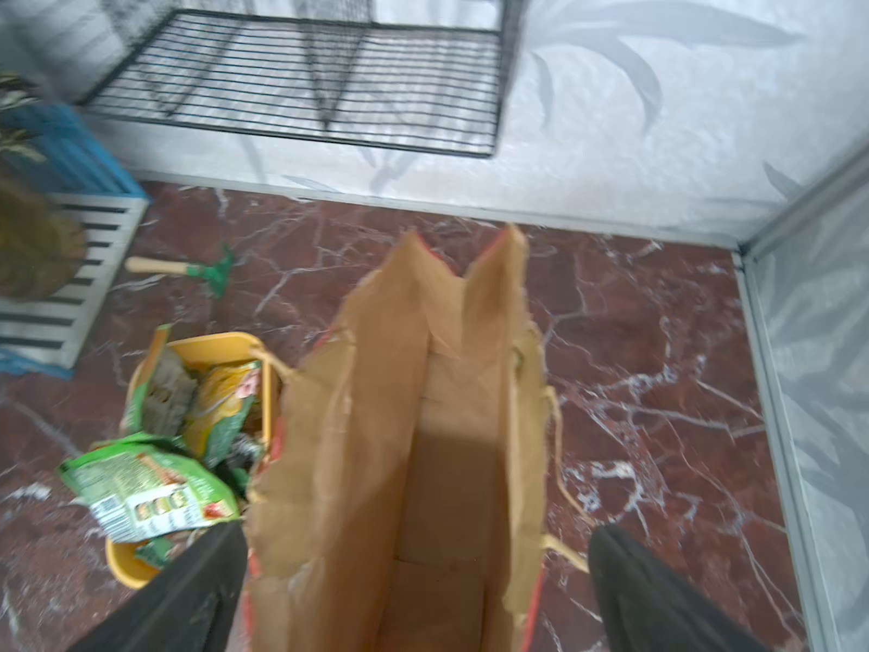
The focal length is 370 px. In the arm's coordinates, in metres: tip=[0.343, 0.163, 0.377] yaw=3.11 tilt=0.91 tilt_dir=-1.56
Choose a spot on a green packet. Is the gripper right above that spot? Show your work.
Green packet: pixel (149, 490)
Spot straight below the gripper: (429, 520)
Error right in the picture ≈ -0.285 m
Error up in the picture ≈ 0.022 m
Picture right, in the arm's axes = (cos(yaw), sin(yaw)) = (cos(3.11), sin(3.11)) = (-1.000, 0.032)
Picture up, in the arm's axes = (-sin(yaw), cos(yaw)) = (-0.032, -1.000)
Move = error right × picture right + error up × picture up = -0.285 × (-1.000, 0.032) + 0.022 × (-0.032, -1.000) = (0.284, -0.031) m
Goal = tip + move = (0.343, 0.163) + (0.284, -0.031) = (0.627, 0.132) m
Length of the move = √(0.284² + (-0.031)²) = 0.286 m
Lined up (within 0.02 m)? 0.286 ≥ 0.02, so no
